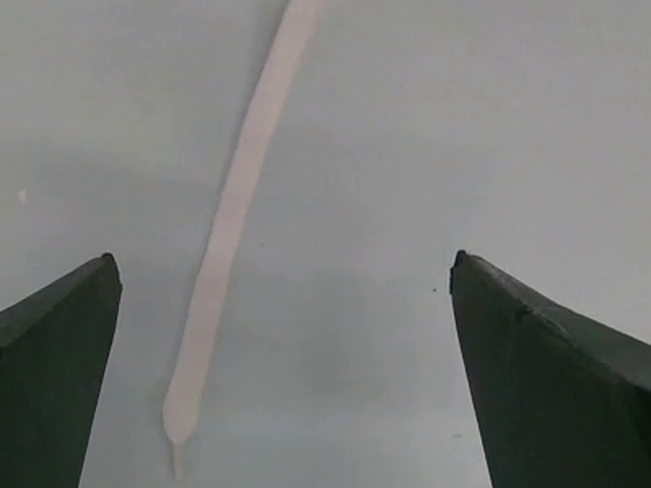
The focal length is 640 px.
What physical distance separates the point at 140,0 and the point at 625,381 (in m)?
0.172

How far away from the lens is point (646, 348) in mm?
99

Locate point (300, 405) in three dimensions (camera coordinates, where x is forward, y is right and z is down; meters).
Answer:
(0.221, -0.009, 0.055)

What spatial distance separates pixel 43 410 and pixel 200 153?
112 millimetres

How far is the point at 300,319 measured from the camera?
21.4 cm

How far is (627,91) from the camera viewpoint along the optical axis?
19.4 centimetres

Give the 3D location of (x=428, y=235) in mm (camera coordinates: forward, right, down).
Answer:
(206, 33, -3)

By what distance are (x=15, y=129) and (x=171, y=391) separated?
103mm

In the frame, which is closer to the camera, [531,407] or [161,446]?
[531,407]

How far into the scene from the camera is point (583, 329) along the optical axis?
10.6 centimetres

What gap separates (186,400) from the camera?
222 mm

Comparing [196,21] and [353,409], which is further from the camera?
[353,409]

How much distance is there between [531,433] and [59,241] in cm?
16.3

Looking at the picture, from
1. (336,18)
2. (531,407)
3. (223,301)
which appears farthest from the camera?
(223,301)

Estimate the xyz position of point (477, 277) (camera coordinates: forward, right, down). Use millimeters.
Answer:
(140, 33, 7)

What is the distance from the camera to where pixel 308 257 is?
209 mm

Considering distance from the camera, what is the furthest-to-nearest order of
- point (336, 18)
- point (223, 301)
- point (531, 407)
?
point (223, 301)
point (336, 18)
point (531, 407)

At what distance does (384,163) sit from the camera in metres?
0.201

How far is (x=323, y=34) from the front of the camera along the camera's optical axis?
0.193 m

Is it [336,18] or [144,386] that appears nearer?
[336,18]

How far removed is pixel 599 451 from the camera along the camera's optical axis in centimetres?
8.6

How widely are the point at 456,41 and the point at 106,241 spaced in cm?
13.0
